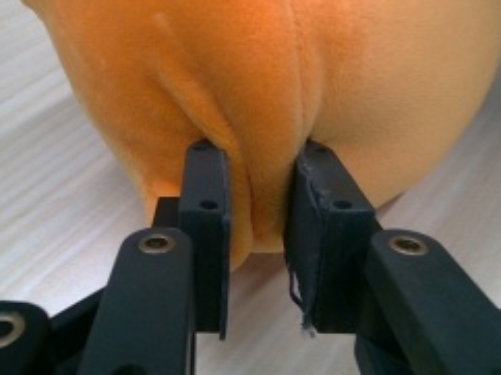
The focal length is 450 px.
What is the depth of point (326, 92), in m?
0.093
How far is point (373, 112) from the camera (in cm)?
9.8
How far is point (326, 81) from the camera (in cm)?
9.5
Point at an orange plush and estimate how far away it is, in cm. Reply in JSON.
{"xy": [268, 25], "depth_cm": 9.9}
